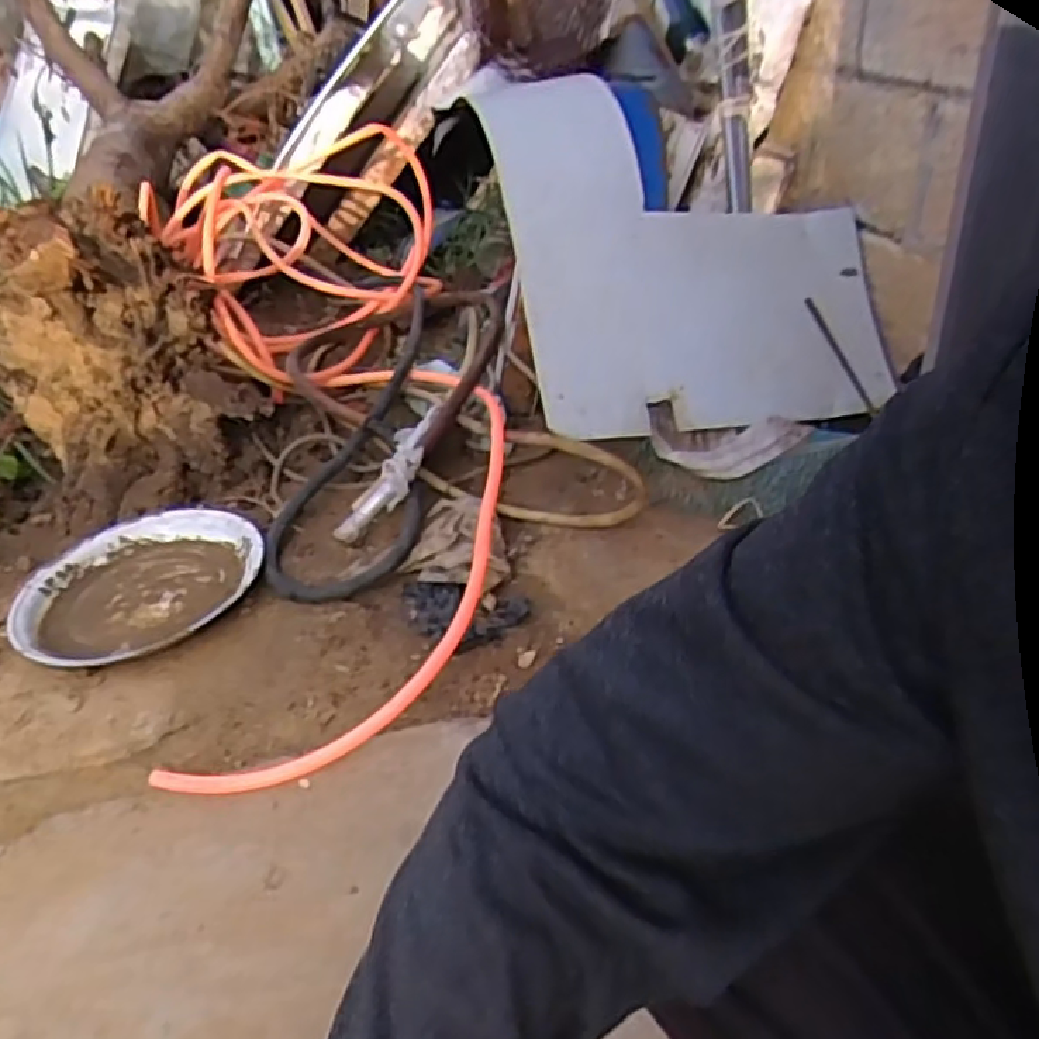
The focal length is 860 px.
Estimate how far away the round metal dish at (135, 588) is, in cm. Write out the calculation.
Endpoints: (8, 640), (264, 536)
True span ≈ 40.6 cm
Span in the image = √((264 - 8)² + (640 - 536)²) = 276 px
Depth = focal length · true span / span in the image = 860 · 40.6 / 276 = 126.5 cm
